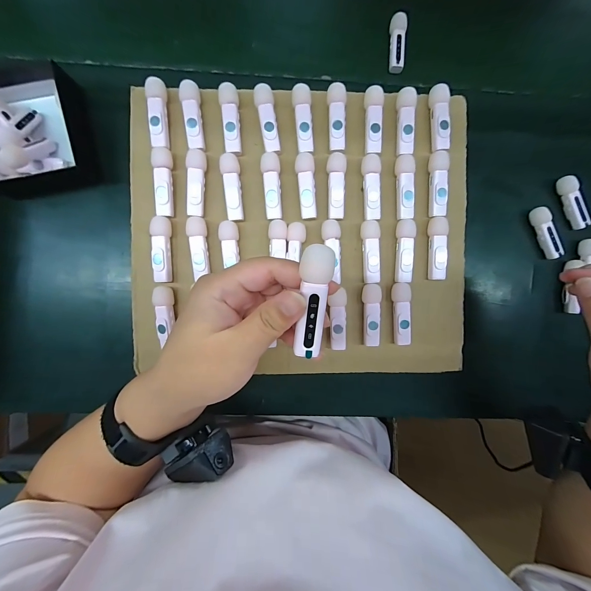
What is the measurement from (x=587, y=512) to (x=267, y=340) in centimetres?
33.4

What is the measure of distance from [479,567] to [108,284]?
17.38 inches

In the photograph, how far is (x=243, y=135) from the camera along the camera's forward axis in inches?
11.50

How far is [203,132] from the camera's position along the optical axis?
0.284 m

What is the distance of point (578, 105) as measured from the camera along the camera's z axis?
1.182ft

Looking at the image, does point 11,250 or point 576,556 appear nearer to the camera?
point 576,556

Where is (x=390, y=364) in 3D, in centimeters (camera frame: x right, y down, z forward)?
(10.3, 7.4, 30.8)

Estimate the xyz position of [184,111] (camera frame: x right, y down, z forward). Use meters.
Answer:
(-0.107, -0.177, 0.274)

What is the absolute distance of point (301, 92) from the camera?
0.279 m

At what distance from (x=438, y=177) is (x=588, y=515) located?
33.7 cm

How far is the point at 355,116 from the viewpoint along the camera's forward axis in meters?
0.293

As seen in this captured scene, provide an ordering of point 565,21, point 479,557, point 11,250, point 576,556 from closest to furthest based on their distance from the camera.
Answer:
point 479,557 → point 576,556 → point 11,250 → point 565,21

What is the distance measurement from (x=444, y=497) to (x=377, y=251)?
52.9cm

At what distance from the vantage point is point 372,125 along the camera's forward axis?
28.3 cm

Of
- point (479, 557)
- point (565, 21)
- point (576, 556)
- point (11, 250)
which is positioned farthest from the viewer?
point (565, 21)

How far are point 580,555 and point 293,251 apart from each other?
385 mm

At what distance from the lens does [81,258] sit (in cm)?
33.5

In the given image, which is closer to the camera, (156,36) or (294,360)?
(294,360)

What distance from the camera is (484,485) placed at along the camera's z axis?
0.485 metres

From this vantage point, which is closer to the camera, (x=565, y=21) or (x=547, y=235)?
(x=547, y=235)

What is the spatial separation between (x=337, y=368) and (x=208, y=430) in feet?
0.468

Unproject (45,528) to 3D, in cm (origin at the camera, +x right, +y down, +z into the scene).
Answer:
(-18.2, 17.0, 20.6)

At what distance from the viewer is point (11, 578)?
0.581 ft
